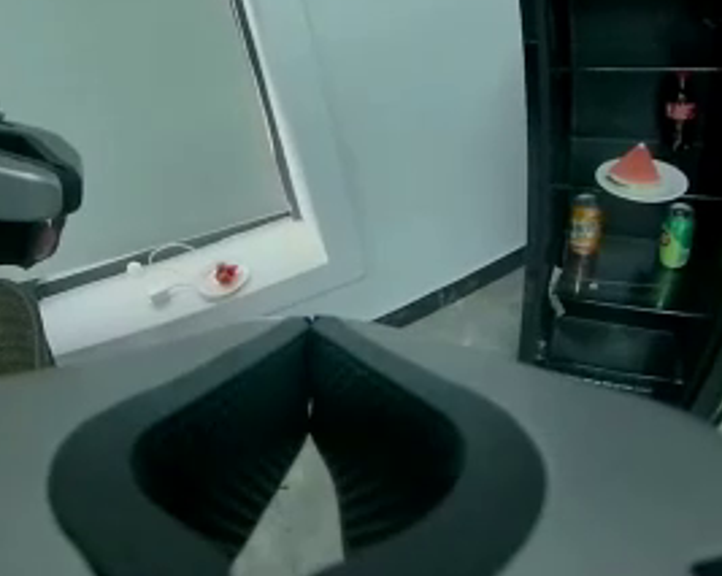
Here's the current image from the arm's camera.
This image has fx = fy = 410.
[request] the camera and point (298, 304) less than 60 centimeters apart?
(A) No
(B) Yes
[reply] A
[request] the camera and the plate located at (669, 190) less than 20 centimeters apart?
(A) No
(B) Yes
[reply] A
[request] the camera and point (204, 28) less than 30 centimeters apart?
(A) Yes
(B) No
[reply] B
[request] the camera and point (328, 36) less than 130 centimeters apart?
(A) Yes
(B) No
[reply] A
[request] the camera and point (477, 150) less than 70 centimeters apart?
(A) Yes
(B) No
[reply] B
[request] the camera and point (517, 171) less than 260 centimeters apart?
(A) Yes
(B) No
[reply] A
